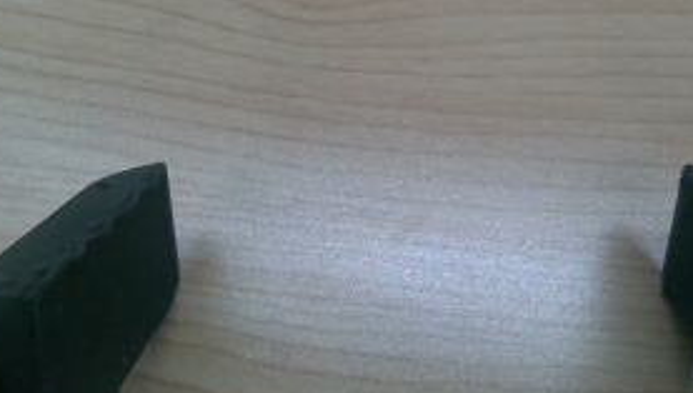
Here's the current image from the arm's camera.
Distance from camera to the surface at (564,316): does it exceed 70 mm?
Yes
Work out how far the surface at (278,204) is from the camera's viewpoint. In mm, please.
Roughly 111 mm
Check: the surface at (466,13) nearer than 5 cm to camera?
No
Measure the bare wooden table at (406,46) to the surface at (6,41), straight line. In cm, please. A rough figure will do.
Roughly 9 cm
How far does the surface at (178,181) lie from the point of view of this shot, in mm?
Roughly 113 mm
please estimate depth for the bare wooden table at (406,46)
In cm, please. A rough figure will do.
Roughly 12 cm
